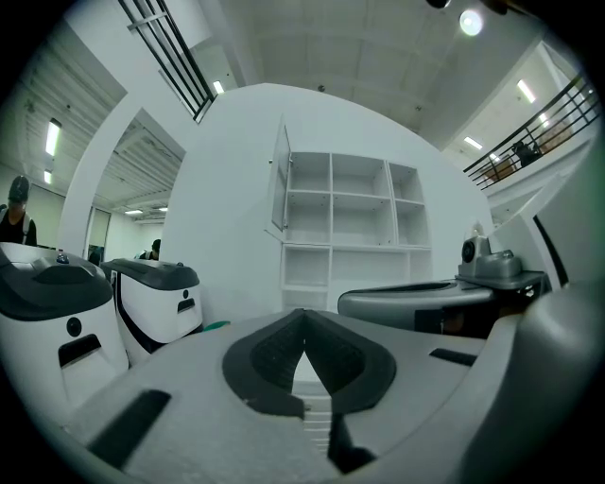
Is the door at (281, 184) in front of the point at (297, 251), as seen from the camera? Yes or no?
Yes

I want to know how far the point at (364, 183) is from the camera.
1119 millimeters, roughly.

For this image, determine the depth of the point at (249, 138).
The depth is 1255 millimeters.

